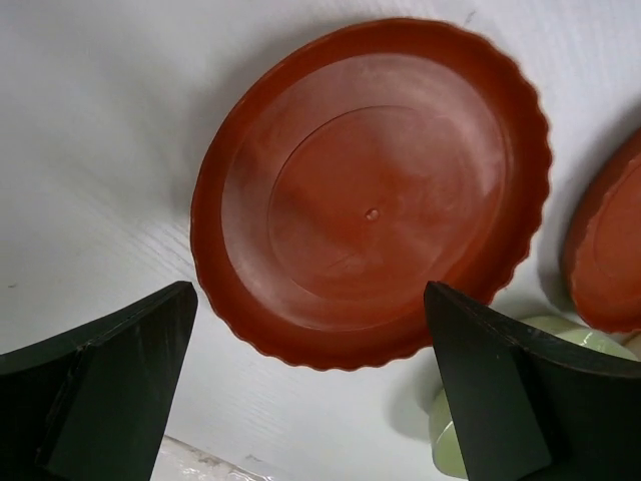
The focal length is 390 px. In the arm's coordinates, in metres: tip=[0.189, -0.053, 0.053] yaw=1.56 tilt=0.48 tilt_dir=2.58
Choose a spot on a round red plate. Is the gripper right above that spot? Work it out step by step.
Round red plate: at (602, 256)
Spot straight below the gripper: (286, 238)
Gap right in the picture ≈ 0.204 m
Gap up in the picture ≈ -0.040 m
Picture right, in the arm's axes = (cos(yaw), sin(yaw)) = (cos(1.56), sin(1.56)) = (0.011, 1.000)
Picture up, in the arm's axes = (-sin(yaw), cos(yaw)) = (-1.000, 0.011)
Move = gap right × picture right + gap up × picture up = 0.204 × (0.011, 1.000) + (-0.040) × (-1.000, 0.011) = (0.042, 0.204) m
Goal = tip + move = (0.189, -0.053) + (0.042, 0.204) = (0.231, 0.151) m
Distance to move = √(0.042² + 0.204²) = 0.208 m
Lined up (within 0.02 m)? 0.208 ≥ 0.02, so no
